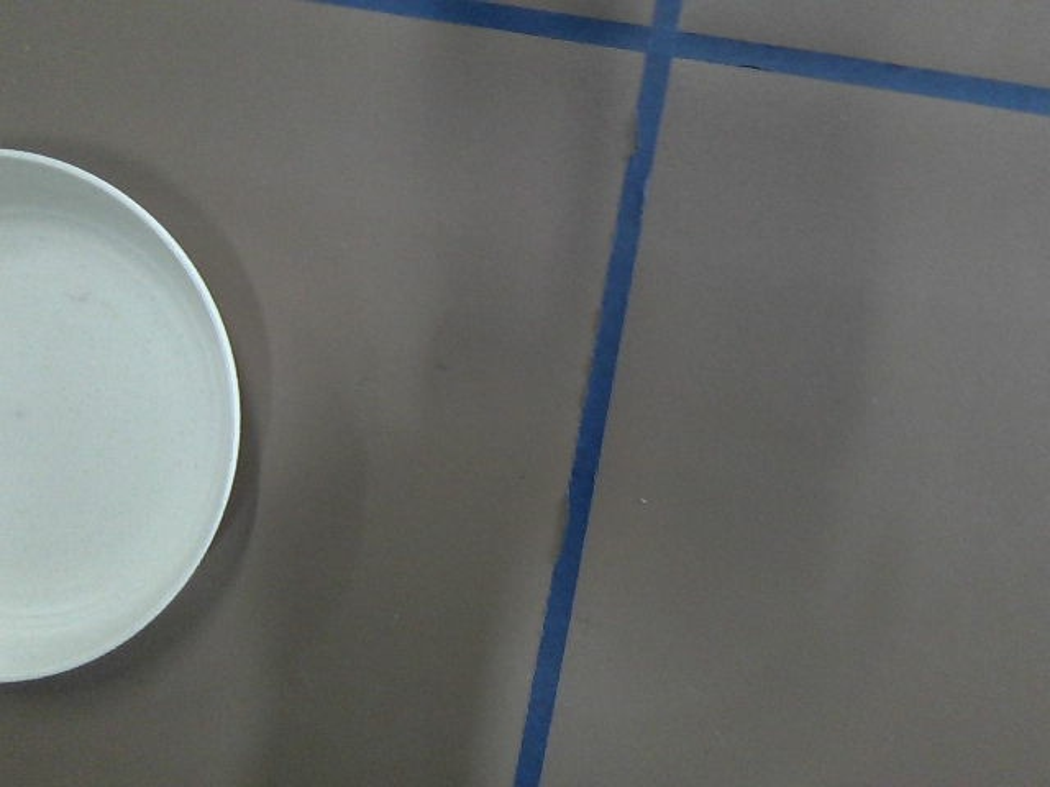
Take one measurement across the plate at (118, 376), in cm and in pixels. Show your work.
Physical span: about 17.5 cm
Edges: (119, 192), (119, 645)
Span in the image = 645 - 192 = 453 px
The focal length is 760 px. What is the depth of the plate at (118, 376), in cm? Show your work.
Distance from the camera = focal length * physical span / span in the image = 760 * 17.5 / 453 = 29.4 cm
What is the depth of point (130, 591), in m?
0.299
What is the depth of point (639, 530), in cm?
29.9
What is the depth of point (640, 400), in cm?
29.8
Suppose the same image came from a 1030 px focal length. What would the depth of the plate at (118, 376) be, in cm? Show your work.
Distance from the camera = focal length * physical span / span in the image = 1030 * 17.5 / 453 = 39.8 cm
